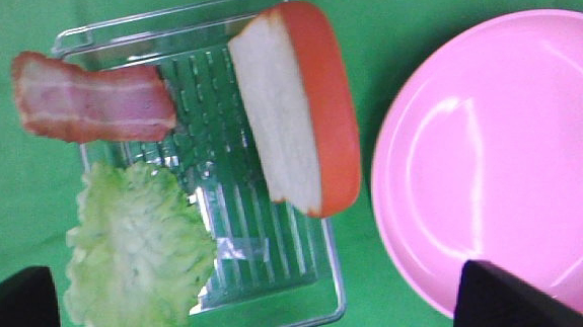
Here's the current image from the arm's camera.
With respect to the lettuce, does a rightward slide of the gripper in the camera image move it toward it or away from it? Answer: away from it
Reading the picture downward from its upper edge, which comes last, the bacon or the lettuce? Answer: the lettuce
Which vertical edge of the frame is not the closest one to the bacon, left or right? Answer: right
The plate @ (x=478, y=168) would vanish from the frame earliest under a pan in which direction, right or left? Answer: left
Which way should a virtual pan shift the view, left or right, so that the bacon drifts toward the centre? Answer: left
